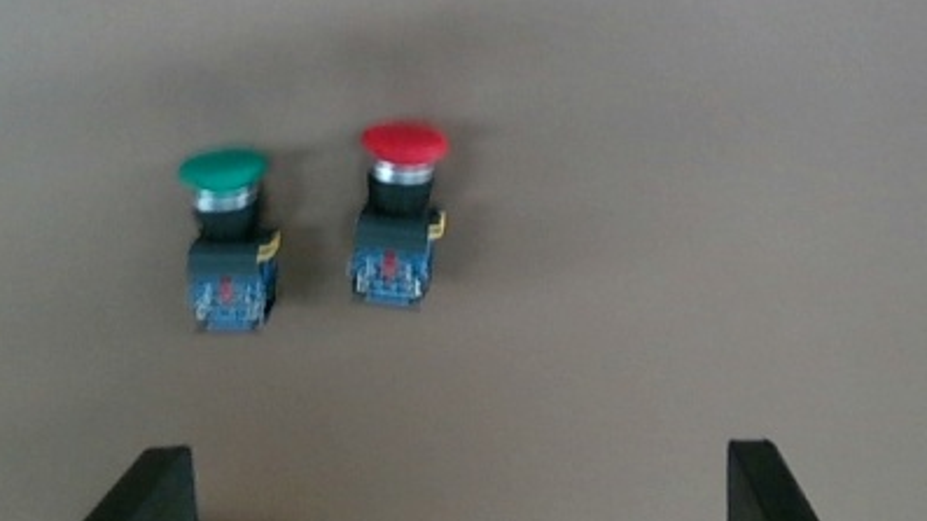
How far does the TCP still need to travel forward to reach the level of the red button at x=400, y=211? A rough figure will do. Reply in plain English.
The red button at x=400, y=211 is 9 inches ahead.
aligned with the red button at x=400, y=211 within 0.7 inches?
no
